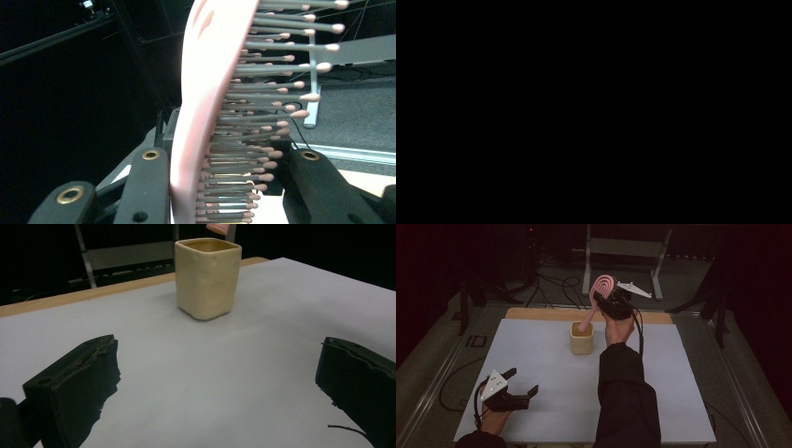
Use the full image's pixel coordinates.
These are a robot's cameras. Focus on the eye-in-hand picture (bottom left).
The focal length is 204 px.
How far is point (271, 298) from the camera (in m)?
0.418
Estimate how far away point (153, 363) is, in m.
0.255
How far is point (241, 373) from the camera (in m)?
0.247
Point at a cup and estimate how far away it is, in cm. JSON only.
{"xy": [208, 275], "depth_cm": 28.6}
